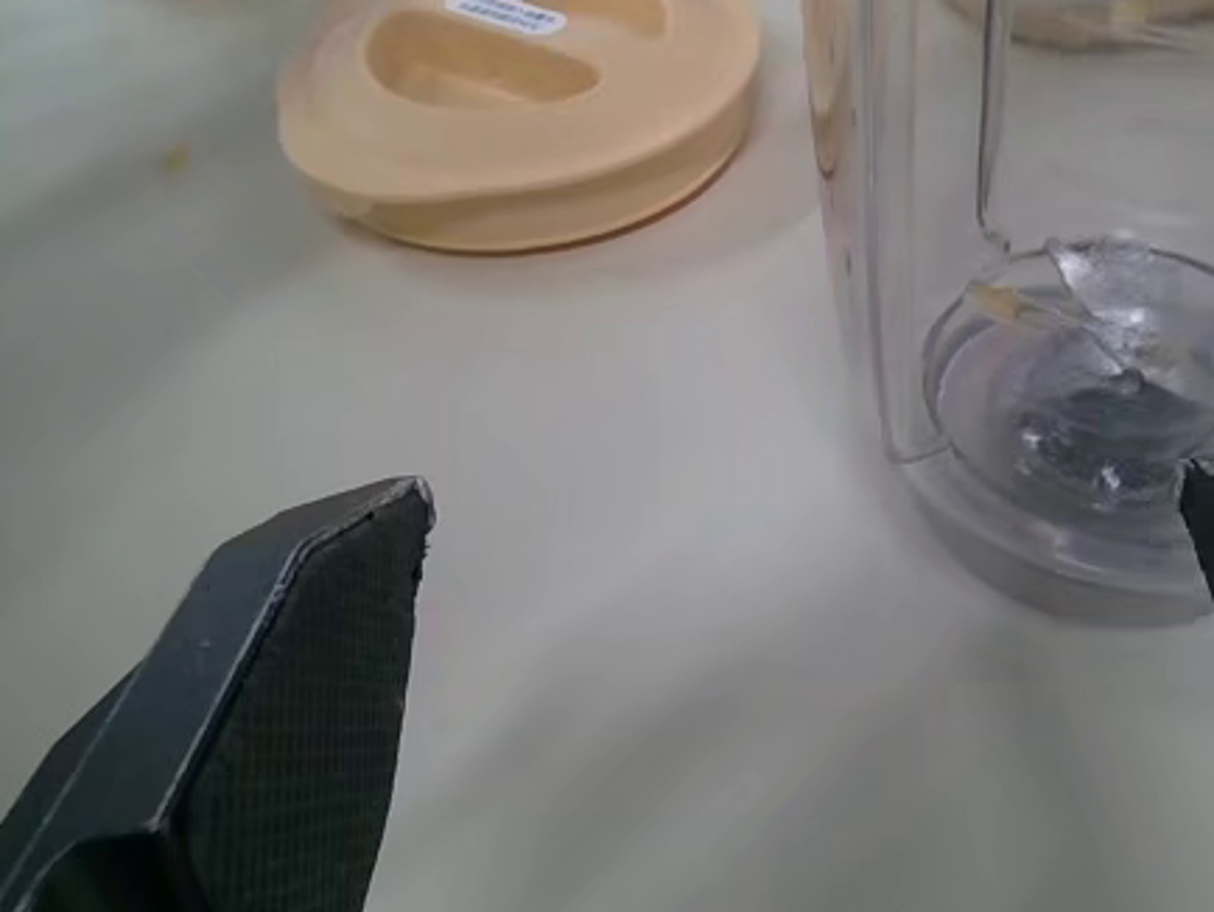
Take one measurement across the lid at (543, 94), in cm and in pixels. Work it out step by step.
Real size ≈ 12.1 cm
Edges: (280, 130), (754, 67)
Apparent size = √((754 − 280)² + (130 − 67)²) = 478 px
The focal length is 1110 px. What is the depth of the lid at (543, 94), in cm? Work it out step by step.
Distance = focal length × real size ÷ apparent size = 1110 × 12.1 ÷ 478 = 28.1 cm
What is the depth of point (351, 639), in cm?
8.0
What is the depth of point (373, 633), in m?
0.085
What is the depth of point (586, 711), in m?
0.177
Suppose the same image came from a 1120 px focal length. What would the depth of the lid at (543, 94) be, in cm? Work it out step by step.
Distance = focal length × real size ÷ apparent size = 1120 × 12.1 ÷ 478 = 28.4 cm
